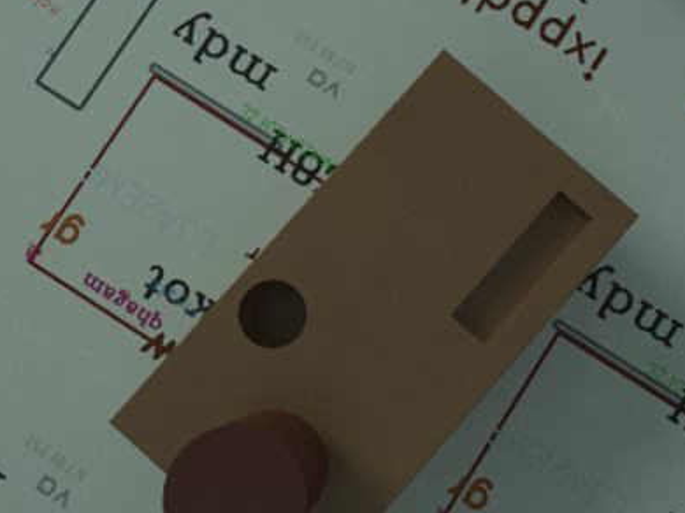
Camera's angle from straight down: 7°
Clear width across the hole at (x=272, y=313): 2 cm
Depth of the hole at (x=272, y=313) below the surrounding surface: 2 cm
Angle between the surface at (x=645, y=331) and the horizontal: 0°
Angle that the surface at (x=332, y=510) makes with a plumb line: 90°
